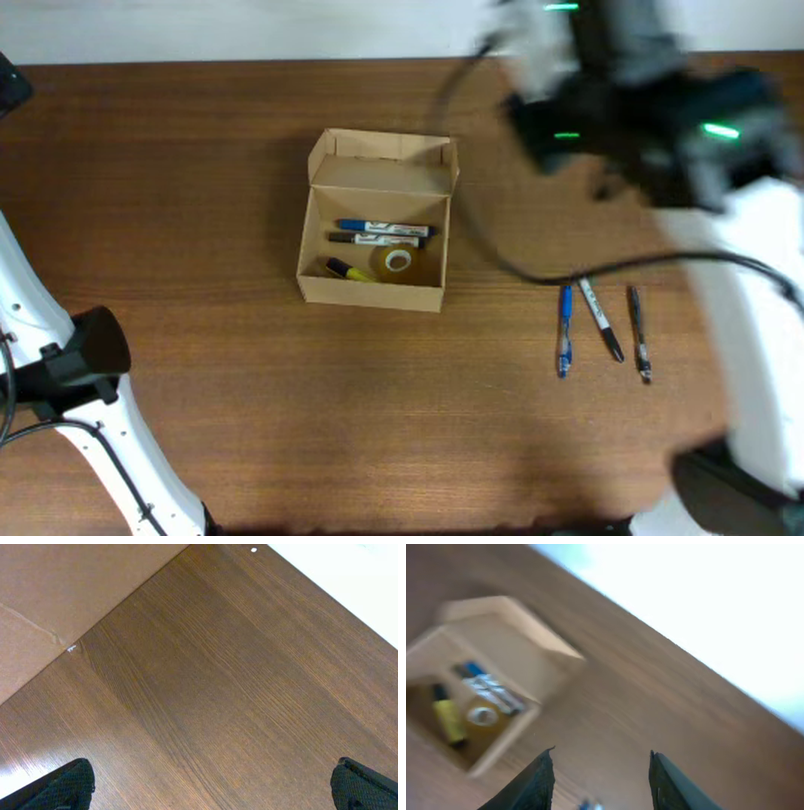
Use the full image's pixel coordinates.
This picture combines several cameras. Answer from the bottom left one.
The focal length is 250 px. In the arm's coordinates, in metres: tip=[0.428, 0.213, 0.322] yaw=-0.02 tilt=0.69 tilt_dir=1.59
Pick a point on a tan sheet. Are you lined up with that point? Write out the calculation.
Tan sheet: pixel (18, 620)
Going straight down, the gripper lands at: (223, 748)
Error right in the picture: about -0.321 m
Error up in the picture: about 0.191 m
Picture right, in the arm's axes = (cos(yaw), sin(yaw)) = (cos(-0.02), sin(-0.02)) = (1.000, -0.020)
Picture up, in the arm's axes = (-sin(yaw), cos(yaw)) = (0.020, 1.000)
Move = error right * picture right + error up * picture up = -0.321 * (1.000, -0.020) + 0.191 * (0.020, 1.000) = (-0.317, 0.197) m
Target = tip + move = (0.428, 0.213) + (-0.317, 0.197) = (0.111, 0.410) m
Length of the move = sqrt((-0.317)^2 + 0.197^2) = 0.373 m
Lined up (within 0.02 m)? 0.373 >= 0.02, so no
